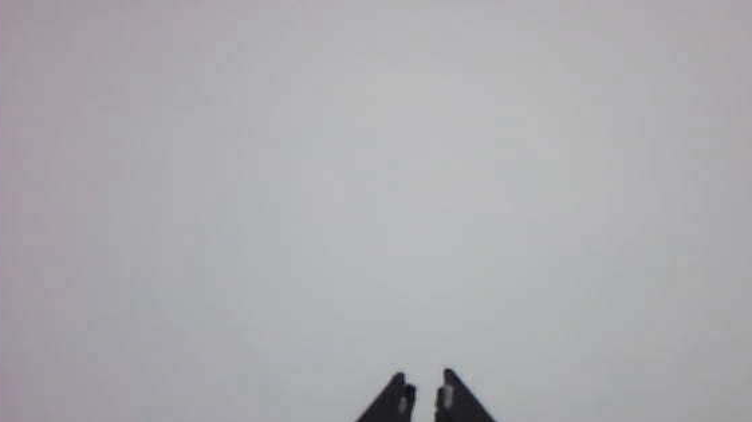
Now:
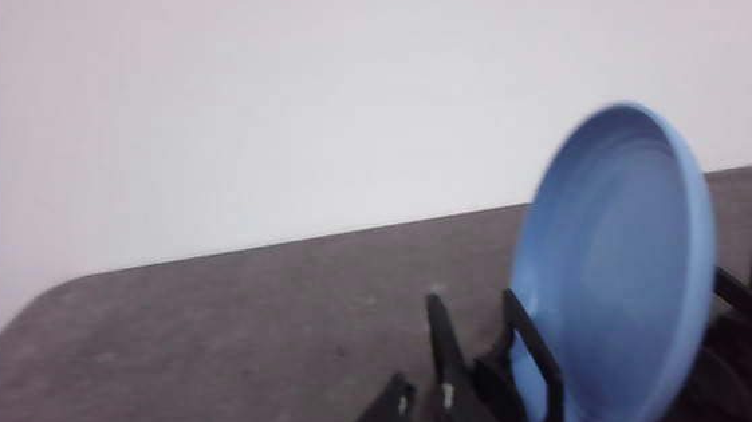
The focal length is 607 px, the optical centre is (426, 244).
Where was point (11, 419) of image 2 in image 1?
out of view
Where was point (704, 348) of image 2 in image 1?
out of view
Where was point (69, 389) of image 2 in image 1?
out of view
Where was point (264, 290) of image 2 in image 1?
out of view
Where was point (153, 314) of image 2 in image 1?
out of view
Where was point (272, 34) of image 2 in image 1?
[392, 361]
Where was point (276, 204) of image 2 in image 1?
out of view
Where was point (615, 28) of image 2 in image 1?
[700, 345]
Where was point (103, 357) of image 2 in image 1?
out of view
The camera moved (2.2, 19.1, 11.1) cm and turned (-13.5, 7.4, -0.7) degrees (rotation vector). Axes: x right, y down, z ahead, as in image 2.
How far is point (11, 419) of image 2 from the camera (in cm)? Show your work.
Match in image 1: out of view, so can't triangulate
Estimated depth: about 47.2 cm
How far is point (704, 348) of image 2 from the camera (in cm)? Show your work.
Match in image 1: out of view, so can't triangulate
Estimated depth: about 39.5 cm
